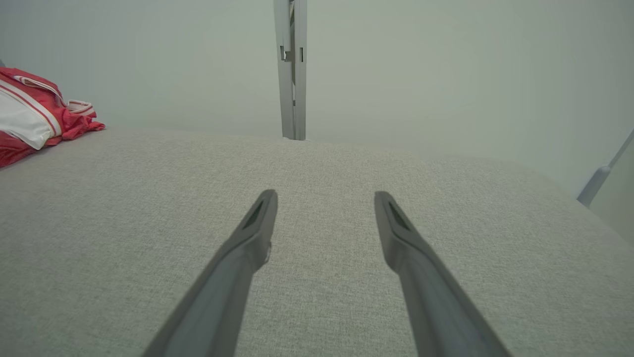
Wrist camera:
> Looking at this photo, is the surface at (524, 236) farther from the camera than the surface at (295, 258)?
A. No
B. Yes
B. Yes
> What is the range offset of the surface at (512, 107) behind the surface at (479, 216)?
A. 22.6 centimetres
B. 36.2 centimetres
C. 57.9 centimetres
B. 36.2 centimetres
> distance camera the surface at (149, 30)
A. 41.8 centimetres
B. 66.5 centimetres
B. 66.5 centimetres
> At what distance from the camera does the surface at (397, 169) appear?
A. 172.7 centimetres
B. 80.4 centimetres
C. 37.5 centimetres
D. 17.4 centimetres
C. 37.5 centimetres
